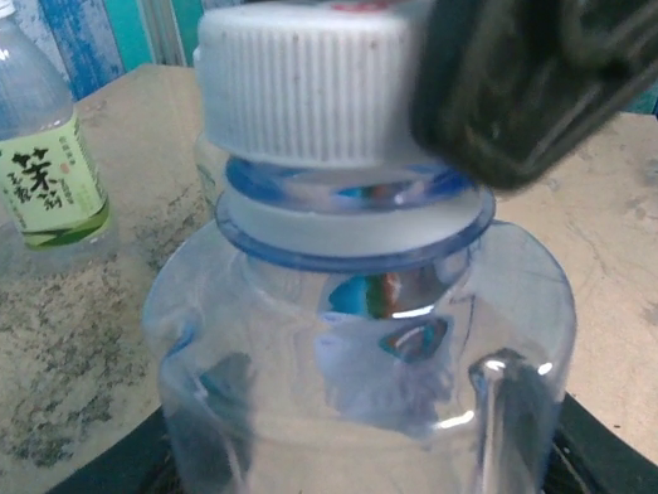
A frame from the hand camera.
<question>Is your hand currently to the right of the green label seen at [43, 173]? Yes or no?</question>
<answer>Yes.</answer>
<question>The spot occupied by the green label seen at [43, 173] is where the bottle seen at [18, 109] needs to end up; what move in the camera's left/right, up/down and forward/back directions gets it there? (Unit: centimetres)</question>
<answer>0.1 cm to the right, 3.8 cm down, 2.3 cm forward.</answer>
